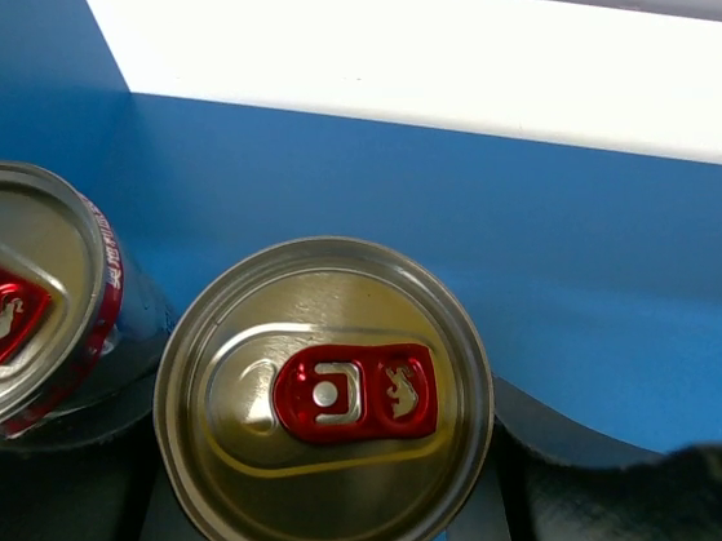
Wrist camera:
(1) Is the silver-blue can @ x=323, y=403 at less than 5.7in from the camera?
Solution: yes
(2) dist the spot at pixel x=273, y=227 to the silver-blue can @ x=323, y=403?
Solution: 6.9in
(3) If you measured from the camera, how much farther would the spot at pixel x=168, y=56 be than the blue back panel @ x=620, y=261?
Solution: 2.0in
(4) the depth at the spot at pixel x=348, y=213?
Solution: 9.8in
